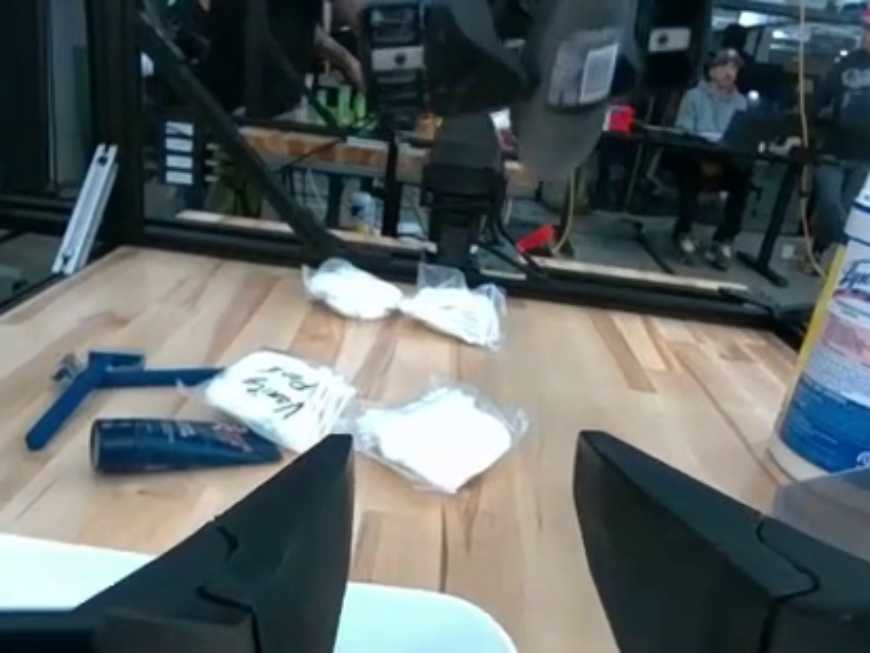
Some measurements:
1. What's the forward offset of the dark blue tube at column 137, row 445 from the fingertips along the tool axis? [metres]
0.234 m from the fingertips.
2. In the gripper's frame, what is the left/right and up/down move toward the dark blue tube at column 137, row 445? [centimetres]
It's 16.0 cm to the left and 12.1 cm down.
